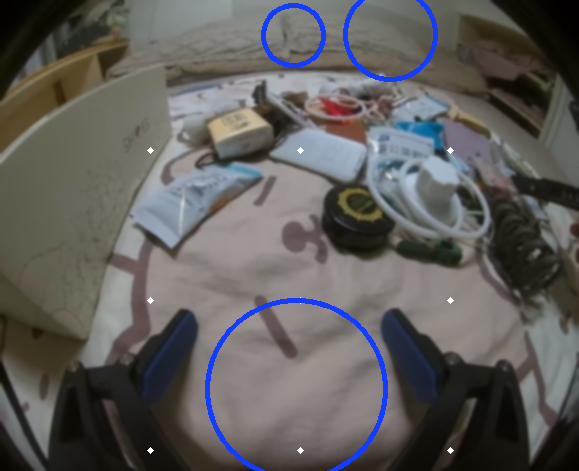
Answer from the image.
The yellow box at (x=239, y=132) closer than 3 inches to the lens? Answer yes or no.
no

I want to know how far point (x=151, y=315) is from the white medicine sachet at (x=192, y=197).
Around 3.4 inches, point to point.

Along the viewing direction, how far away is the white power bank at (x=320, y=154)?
Estimated at 7.2 inches.

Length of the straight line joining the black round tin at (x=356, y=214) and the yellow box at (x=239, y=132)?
Somewhere around 4.9 inches.

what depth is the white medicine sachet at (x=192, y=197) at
It's roughly 5.8 inches from the lens.

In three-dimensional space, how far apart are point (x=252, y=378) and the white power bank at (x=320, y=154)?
I get 6.9 inches.

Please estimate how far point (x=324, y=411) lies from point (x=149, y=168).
That's roughly 9.9 inches.

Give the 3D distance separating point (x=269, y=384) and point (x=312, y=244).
Roughly 3.3 inches.

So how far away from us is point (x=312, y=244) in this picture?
That's 5.4 inches.

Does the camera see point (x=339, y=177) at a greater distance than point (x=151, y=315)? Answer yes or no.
yes

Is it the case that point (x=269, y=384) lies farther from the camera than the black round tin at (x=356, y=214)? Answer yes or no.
no

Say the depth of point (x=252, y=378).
Estimated at 3.6 inches.

